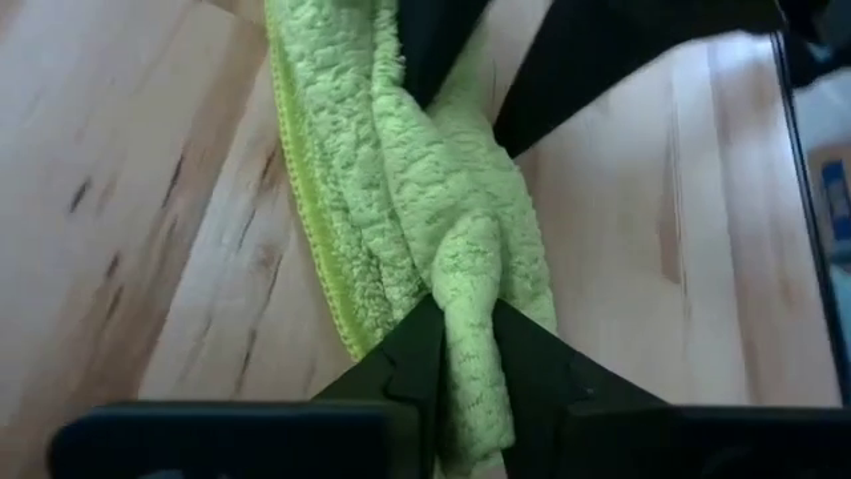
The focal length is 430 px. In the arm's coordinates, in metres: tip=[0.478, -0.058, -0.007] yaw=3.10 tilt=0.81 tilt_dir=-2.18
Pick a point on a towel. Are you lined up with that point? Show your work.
Towel: at (468, 272)
Spot straight below the gripper: (454, 321)
Gap right in the picture ≈ -0.012 m (measured parallel to the ground, though from here the point appears right of the landing spot)
Gap up in the picture ≈ 0.006 m
Picture right, in the arm's axes = (cos(yaw), sin(yaw)) = (cos(3.10), sin(3.10)) = (-0.999, 0.042)
Picture up, in the arm's axes = (-sin(yaw), cos(yaw)) = (-0.042, -0.999)
Move = gap right × picture right + gap up × picture up = -0.012 × (-0.999, 0.042) + 0.006 × (-0.042, -0.999) = (0.012, -0.006) m
Target = tip + move = (0.478, -0.058) + (0.012, -0.006) = (0.490, -0.064) m
Length of the move = √(0.012² + (-0.006)²) = 0.013 m
Lined up (within 0.02 m)? 0.013 < 0.02, so yes
